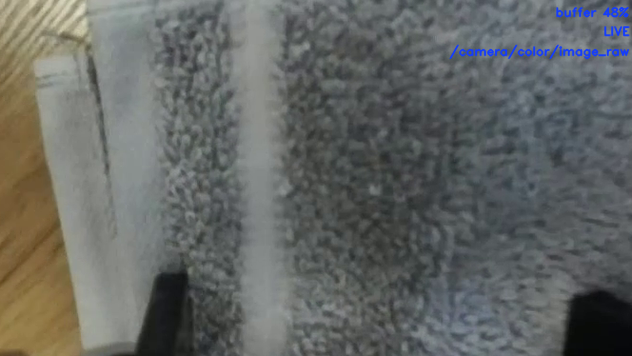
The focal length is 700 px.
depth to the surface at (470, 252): 15 cm.
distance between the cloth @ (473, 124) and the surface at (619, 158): 3 cm.
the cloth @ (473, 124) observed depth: 15 cm.
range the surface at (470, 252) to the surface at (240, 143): 5 cm.
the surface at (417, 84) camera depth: 14 cm.
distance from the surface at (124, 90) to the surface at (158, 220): 3 cm.
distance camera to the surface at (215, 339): 15 cm.
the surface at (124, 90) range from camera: 15 cm.
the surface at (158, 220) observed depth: 15 cm.
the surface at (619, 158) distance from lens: 15 cm.
